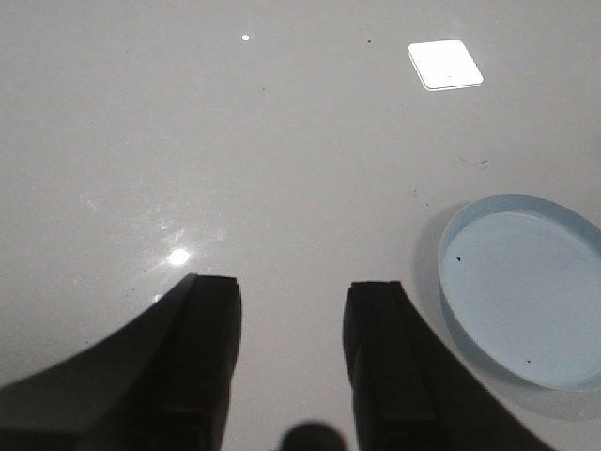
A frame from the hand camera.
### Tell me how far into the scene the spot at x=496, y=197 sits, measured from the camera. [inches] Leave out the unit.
18.4

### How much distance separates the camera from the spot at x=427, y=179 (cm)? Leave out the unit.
49.1

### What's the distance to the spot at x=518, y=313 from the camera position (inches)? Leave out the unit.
16.2

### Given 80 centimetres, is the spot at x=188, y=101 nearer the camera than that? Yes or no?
Yes.

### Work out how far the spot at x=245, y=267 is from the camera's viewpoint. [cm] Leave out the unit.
41.9

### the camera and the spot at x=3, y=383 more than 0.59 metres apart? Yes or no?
No.

